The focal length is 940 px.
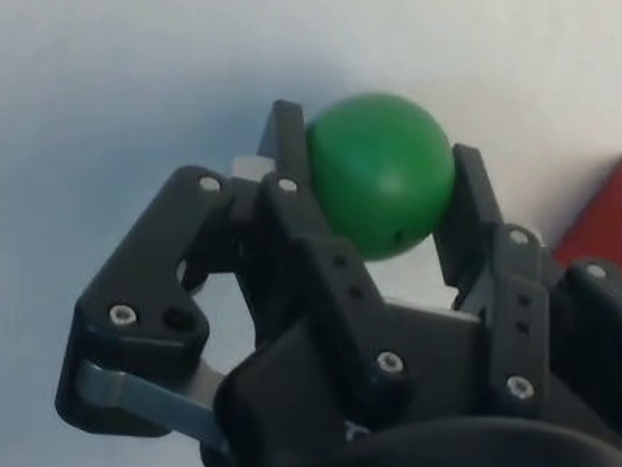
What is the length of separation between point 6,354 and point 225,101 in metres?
0.146

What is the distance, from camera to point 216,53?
0.959 ft

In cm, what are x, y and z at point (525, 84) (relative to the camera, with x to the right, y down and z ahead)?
(6.5, -4.5, 29.6)

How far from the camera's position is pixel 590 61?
0.291 metres

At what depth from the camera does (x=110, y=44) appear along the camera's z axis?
0.957ft

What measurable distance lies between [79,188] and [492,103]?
0.139 m

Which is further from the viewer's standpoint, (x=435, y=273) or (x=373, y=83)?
(x=435, y=273)

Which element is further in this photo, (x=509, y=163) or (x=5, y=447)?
(x=5, y=447)

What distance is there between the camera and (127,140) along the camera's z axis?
31.1cm

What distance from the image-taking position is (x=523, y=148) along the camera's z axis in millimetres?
308

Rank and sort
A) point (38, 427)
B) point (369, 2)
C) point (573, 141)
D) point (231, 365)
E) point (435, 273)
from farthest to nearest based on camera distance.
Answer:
point (38, 427), point (231, 365), point (435, 273), point (573, 141), point (369, 2)

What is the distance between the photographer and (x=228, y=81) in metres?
0.297

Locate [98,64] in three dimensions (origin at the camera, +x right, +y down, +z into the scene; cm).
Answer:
(-6.6, -5.2, 29.5)

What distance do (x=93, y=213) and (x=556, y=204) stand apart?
15.7 cm

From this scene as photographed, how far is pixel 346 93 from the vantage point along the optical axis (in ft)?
0.980

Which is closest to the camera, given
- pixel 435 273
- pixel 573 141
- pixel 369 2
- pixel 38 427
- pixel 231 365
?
pixel 369 2

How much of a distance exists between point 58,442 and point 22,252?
0.102 m

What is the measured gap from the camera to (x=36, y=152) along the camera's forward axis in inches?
12.38

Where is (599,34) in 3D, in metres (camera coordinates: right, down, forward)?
(0.083, -0.057, 0.286)

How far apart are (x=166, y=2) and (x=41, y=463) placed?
0.222 m

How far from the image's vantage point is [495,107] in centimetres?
30.1

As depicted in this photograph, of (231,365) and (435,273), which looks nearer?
(435,273)

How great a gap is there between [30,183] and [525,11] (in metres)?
0.169
